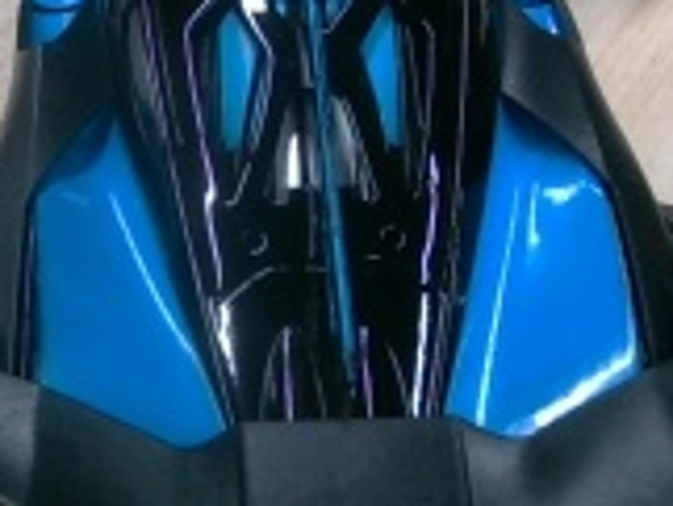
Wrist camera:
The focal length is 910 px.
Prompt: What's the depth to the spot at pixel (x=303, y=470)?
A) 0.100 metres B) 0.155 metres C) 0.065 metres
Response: C) 0.065 metres

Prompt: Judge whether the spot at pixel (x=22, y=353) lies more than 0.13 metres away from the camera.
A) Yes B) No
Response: B) No

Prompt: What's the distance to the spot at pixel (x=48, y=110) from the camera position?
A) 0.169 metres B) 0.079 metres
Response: B) 0.079 metres

